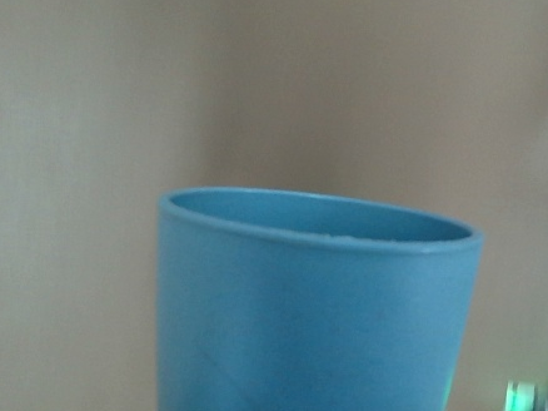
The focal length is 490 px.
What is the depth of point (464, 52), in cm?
52.3
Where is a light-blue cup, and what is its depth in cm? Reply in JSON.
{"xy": [312, 310], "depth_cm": 9.2}
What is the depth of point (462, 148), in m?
0.535
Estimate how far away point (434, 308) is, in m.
0.101
